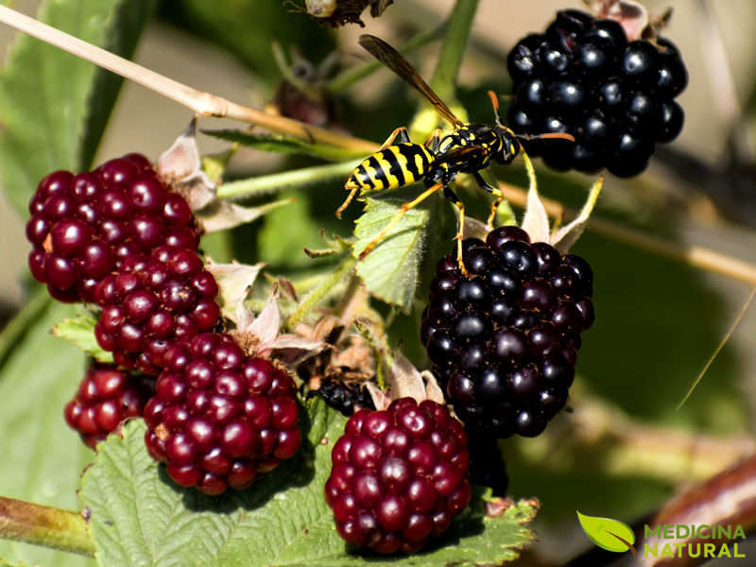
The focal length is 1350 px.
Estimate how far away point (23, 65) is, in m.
0.165
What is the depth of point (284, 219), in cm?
17.5
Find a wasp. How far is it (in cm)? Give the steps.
Position in the image: (433, 151)
Opposite edges: (384, 144), (573, 140)
Apparent size = √((573 − 384)² + (144 − 140)²) = 189 px
True size ≈ 1.9 cm
Depth = focal length × true size / apparent size = 1350 × 1.9 / 189 = 13.6 cm
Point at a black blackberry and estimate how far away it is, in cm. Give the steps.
Position in the image: (507, 331)
Opposite edges: (492, 437), (523, 231)
Apparent size = √((523 − 492)² + (437 − 231)²) = 208 px
True size ≈ 1.9 cm
Depth = focal length × true size / apparent size = 1350 × 1.9 / 208 = 12.3 cm
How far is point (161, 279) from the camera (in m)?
0.128
